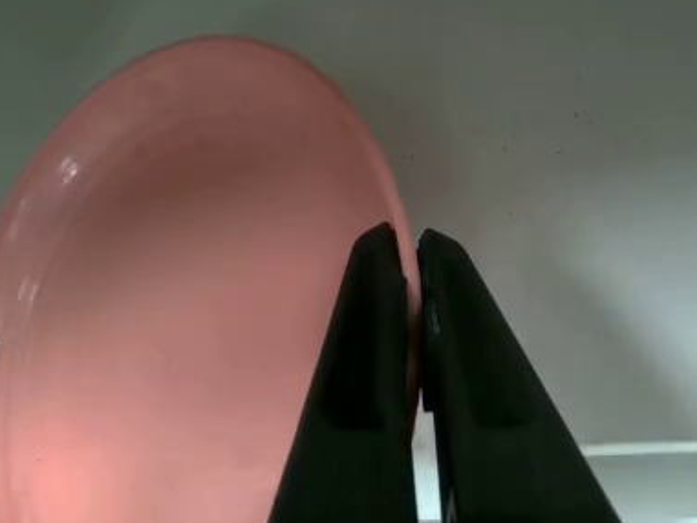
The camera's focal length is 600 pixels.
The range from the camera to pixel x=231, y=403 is one hundred sixty-two millimetres.
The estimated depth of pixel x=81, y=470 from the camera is one hundred seventy-three millimetres.
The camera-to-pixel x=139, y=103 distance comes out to one hundred seventy-six millimetres.
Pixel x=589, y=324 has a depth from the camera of one hundred sixty-two millimetres.
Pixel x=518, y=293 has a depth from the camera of one hundred seventy-two millimetres.
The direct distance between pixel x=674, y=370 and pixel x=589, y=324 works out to twenty-four millimetres.
